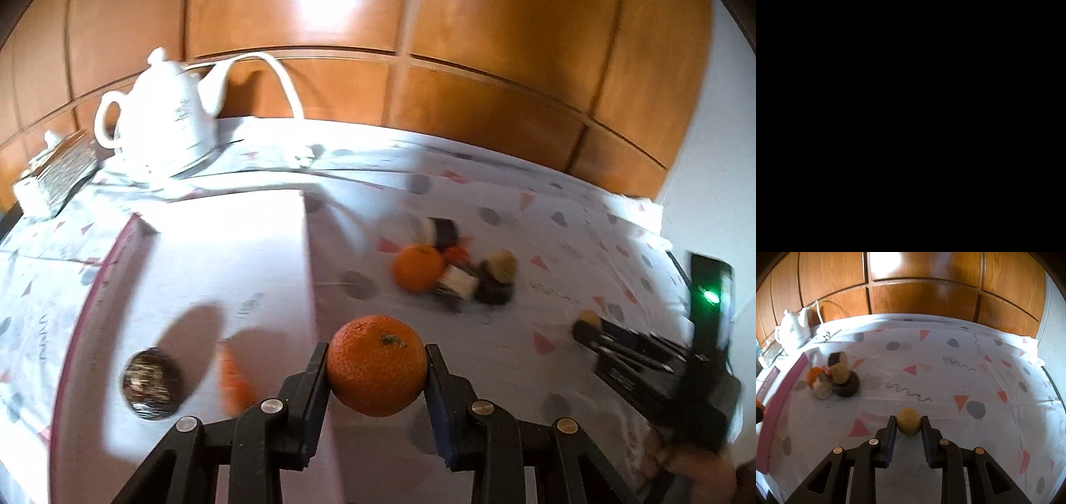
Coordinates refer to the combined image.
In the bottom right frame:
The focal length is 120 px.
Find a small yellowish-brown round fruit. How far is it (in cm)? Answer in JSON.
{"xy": [908, 423], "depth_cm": 10.9}
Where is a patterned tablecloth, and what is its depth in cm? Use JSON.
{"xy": [949, 372], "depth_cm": 19.5}
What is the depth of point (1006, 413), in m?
0.13
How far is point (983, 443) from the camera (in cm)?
11.1
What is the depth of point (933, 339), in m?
0.26
